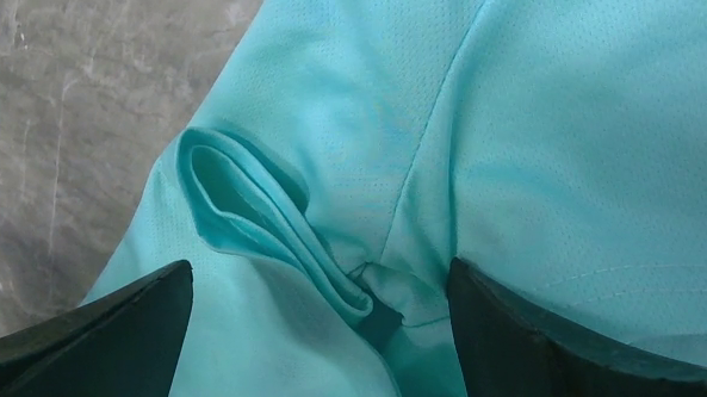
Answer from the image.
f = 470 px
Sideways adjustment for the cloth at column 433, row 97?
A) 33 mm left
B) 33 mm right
B) 33 mm right
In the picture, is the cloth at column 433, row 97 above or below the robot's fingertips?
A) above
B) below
A) above
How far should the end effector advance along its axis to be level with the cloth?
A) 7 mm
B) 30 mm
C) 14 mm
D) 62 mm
B) 30 mm
